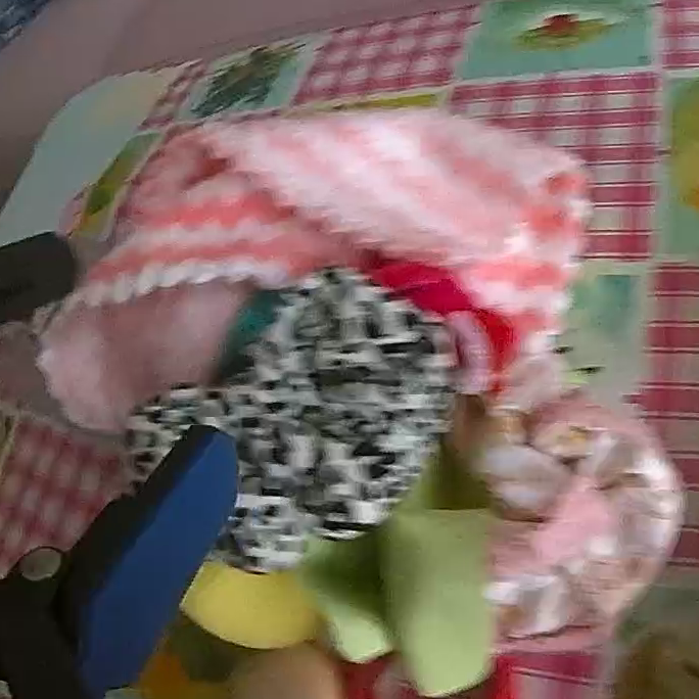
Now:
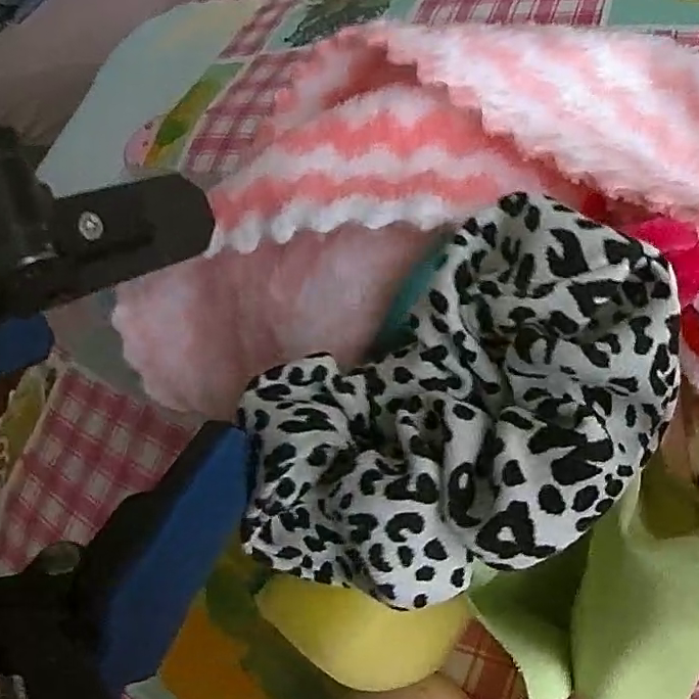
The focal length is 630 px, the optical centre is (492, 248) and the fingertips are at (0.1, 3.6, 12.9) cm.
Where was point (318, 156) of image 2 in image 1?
[170, 230]
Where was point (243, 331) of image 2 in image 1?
[133, 366]
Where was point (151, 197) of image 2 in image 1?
[28, 256]
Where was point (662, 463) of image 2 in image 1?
[457, 457]
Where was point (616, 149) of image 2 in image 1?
[380, 209]
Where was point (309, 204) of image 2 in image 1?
[160, 267]
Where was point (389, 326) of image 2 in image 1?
[224, 356]
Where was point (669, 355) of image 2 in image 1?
[441, 379]
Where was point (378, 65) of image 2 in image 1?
[209, 159]
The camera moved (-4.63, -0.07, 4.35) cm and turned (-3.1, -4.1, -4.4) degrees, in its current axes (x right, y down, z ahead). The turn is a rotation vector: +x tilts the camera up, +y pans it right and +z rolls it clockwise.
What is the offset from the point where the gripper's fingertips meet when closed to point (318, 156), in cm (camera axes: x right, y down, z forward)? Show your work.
In image 1: (170, 230)
Lens distortion: too large to triangulate
Estimated depth: about 13.7 cm
Right of the camera: about -3.9 cm
Down from the camera: about -2.1 cm
From the fingertips = (right, down, depth) - fingertips = (-3.9, -2.1, 13.7) - (0.1, 3.6, 12.9) = (-4.0, -5.7, 0.8) cm
Between the fingers? no
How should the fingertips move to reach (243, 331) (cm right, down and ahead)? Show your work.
In image 1: (133, 366)
Lens distortion: too large to triangulate
Estimated depth: about 14.9 cm
Right of the camera: about -6.3 cm
Down from the camera: about 2.1 cm
From the fingertips = (right, down, depth) - fingertips = (-6.3, 2.1, 14.9) - (0.1, 3.6, 12.9) = (-6.4, -1.5, 2.0) cm
Between the fingers? no
